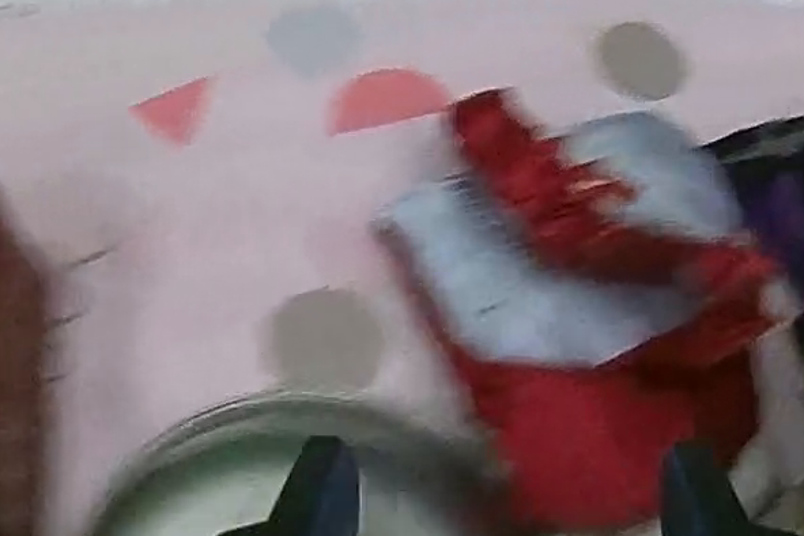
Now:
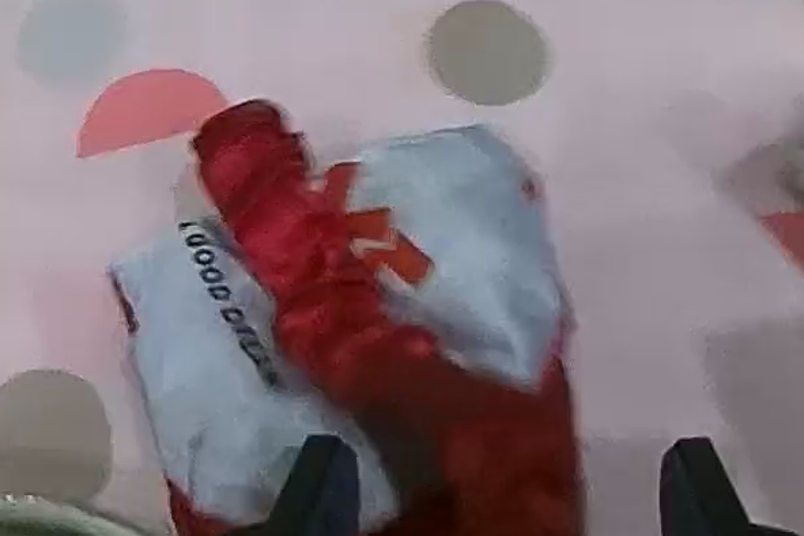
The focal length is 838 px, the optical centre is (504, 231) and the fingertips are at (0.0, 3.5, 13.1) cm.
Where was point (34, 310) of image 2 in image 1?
[307, 246]
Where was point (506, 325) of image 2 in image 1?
[703, 233]
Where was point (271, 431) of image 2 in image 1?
[543, 303]
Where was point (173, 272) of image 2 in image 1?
[441, 210]
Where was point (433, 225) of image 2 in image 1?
[638, 170]
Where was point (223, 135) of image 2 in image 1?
[474, 112]
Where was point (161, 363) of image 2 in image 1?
[442, 270]
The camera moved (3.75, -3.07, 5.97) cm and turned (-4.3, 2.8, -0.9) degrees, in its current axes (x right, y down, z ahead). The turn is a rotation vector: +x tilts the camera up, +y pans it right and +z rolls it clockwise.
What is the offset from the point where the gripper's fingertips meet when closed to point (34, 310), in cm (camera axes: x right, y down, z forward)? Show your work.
In image 1: (307, 246)
Lens distortion: too large to triangulate
Depth ≈ 16.0 cm
Right of the camera ≈ -10.1 cm
Down from the camera ≈ 1.7 cm
From the fingertips = (right, down, depth) - fingertips = (-10.1, 1.7, 16.0) - (0.0, 3.5, 13.1) = (-10.1, -1.8, 2.9) cm
Is that point where the fingertips would close? no
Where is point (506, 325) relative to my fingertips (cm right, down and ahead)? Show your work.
In image 1: (703, 233)
Lens distortion: small
With the camera's turn undone = (703, 233) rotated by (4.3, -2.8, 0.9) degrees = (661, 173)
Disparity in x = 661 - 506 = 155 px
Pixels from centre = 661 - 504 = 157 px
Depth = (focal length * move right - pixels from centre * move ahead) / disparity = (838 * 3.75 - 157 * 5.97) / 155 = (3142.5 - 937.29) / 155 = 2205.21 / 155 = 14.2 cm
Right of the camera = (x - centre x) * depth / focal length = (506 - 504) * 14.2 / 838 = 0.0 cm
Down from the camera = (y - centre y) * depth / focal length = (325 - 231) * 14.2 / 838 = 1.6 cm
From the fingertips = (right, down, depth) - fingertips = (0.0, 1.6, 14.2) - (0.0, 3.5, 13.1) = (0.0, -1.9, 1.1) cm
Is that point where the fingertips would close? no
